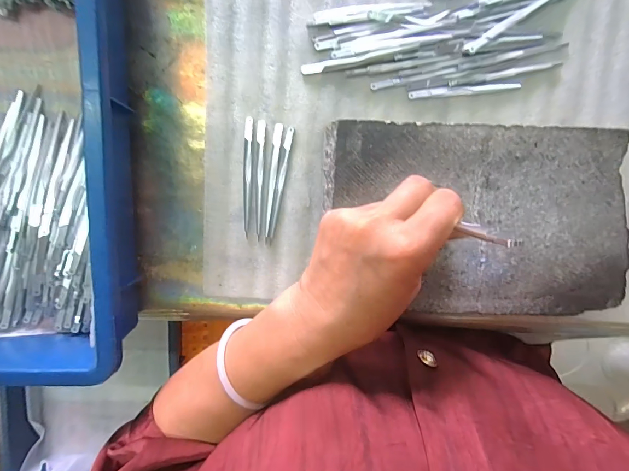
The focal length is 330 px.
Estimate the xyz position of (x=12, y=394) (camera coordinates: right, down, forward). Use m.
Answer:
(-0.511, 0.270, 0.564)

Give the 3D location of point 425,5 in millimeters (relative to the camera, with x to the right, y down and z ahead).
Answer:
(98, -204, 294)

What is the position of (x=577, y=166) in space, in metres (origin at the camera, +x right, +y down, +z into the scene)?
(0.206, -0.054, 0.261)

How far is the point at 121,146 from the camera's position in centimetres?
26.5

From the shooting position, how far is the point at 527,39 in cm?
29.8

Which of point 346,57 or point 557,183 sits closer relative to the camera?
point 557,183

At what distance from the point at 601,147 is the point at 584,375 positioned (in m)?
0.880

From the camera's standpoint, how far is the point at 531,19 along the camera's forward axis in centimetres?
29.5

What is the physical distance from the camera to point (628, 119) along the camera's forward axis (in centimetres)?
31.3

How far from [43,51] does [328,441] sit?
38.2cm

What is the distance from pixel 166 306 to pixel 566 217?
1.176ft

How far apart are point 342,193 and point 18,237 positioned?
28.1 cm

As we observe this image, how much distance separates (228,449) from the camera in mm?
210

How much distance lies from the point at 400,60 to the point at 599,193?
0.641 feet

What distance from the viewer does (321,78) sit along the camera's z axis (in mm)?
299

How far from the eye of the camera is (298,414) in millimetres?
204

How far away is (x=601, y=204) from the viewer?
26.4 cm

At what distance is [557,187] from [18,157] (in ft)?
1.471

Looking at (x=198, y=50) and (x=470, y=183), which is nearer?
(x=470, y=183)

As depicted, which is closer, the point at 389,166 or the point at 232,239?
the point at 389,166

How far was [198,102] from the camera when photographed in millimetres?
303
